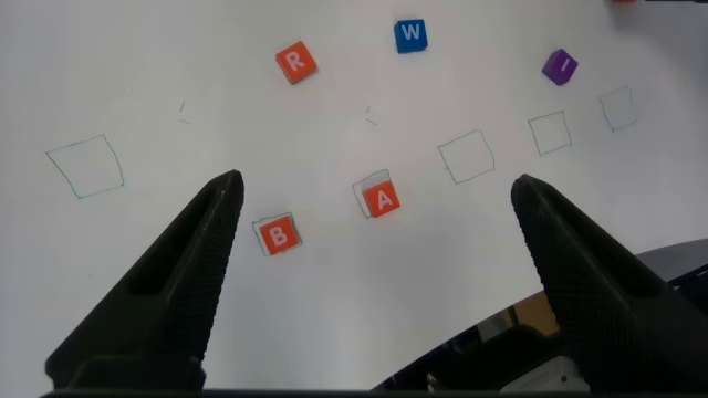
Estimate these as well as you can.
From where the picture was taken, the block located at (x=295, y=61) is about 0.35m away.
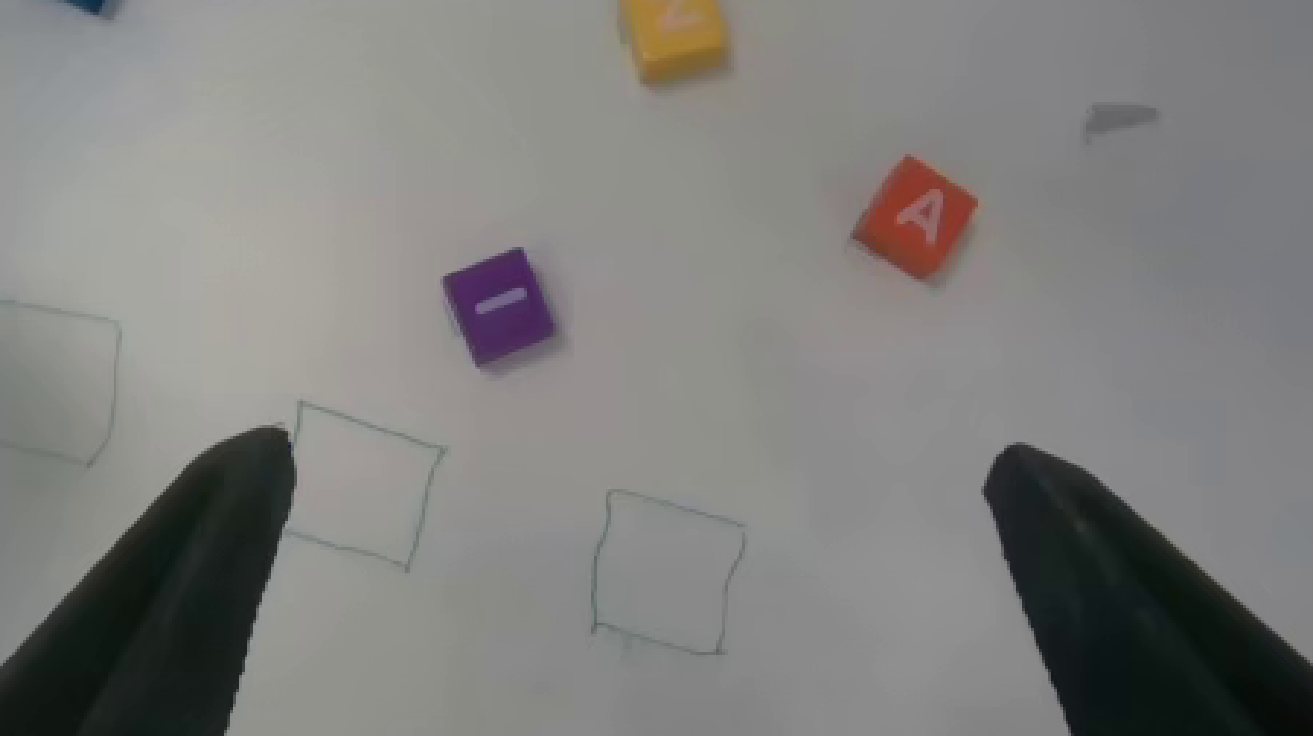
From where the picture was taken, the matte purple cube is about 0.31m away.
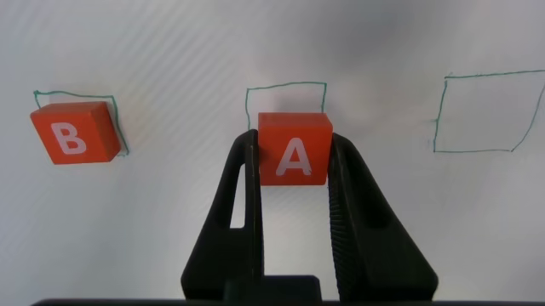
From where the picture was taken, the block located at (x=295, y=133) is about 0.11m away.
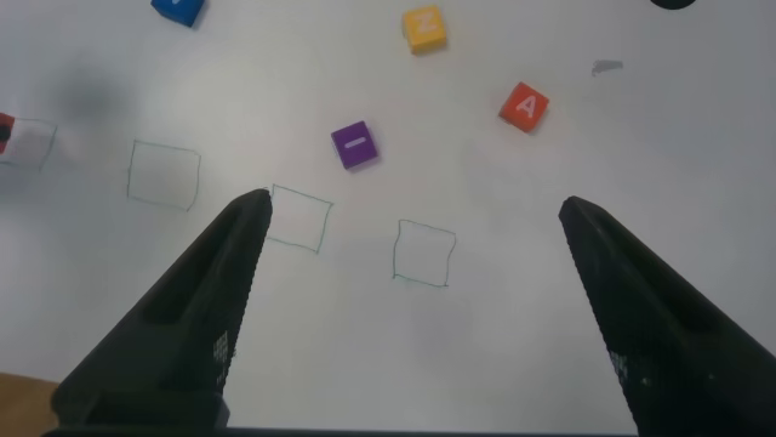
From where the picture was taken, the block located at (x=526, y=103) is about 0.33m away.
